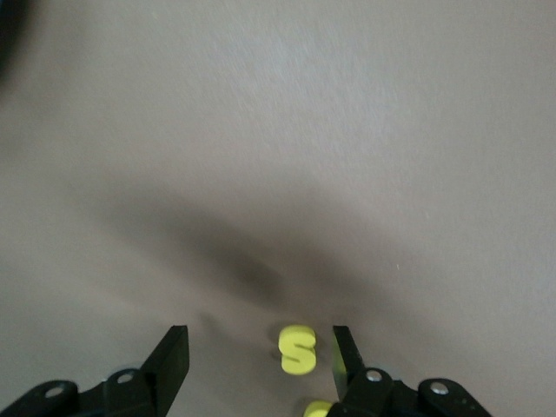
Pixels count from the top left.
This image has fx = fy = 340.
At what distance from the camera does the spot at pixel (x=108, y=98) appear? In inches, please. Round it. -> 7 inches
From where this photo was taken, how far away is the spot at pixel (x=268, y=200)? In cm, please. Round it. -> 18 centimetres
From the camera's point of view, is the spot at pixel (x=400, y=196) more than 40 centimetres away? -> no
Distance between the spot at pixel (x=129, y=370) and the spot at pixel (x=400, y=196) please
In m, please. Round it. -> 0.14 metres
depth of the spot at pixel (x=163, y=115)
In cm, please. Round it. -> 17 centimetres
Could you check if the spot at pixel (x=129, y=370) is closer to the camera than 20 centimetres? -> yes
